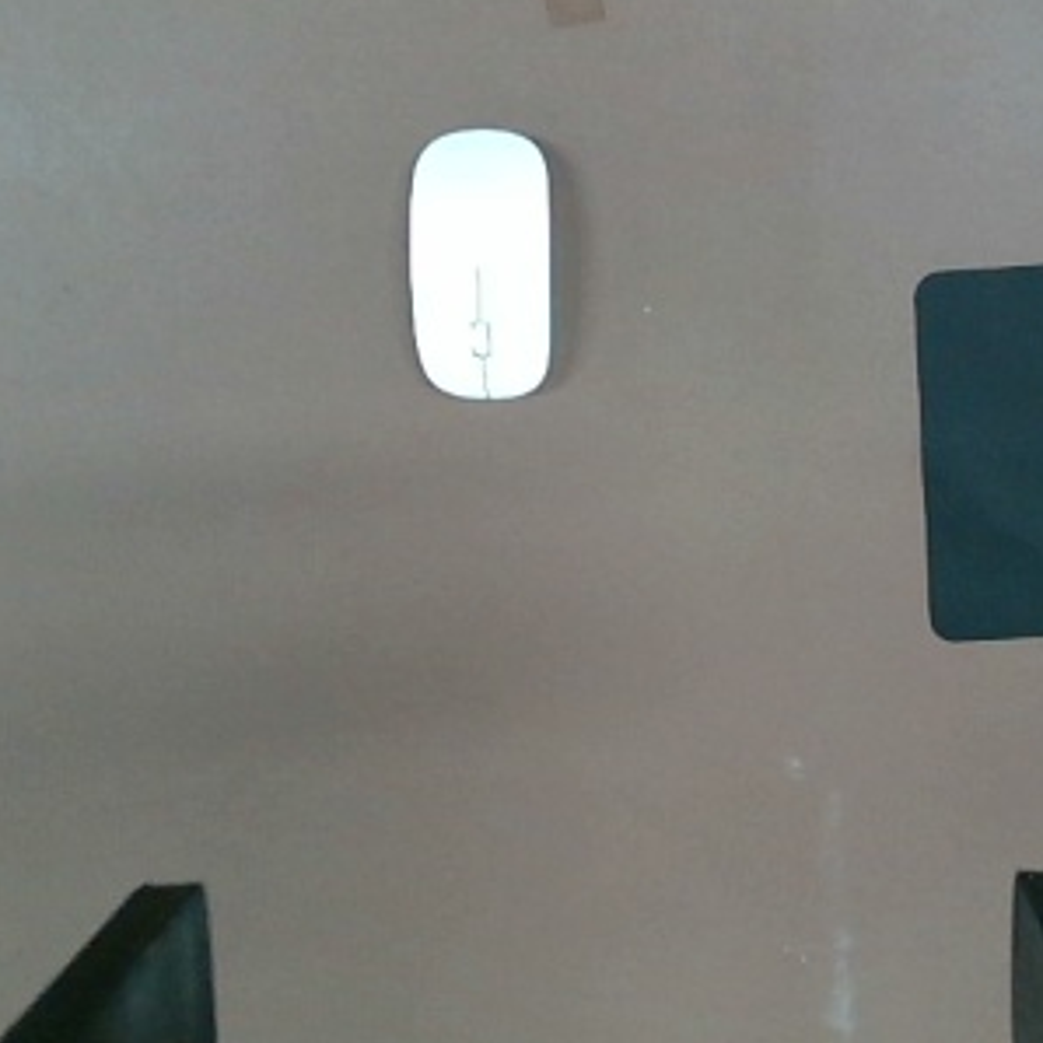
> Quick question, how long is the white oval mouse? [millimeters]
111 millimeters
> Depth estimate for the white oval mouse, please. [millimeters]
568 millimeters
> Would the white oval mouse go between two walls 30 millimeters apart? Return a boolean.
false
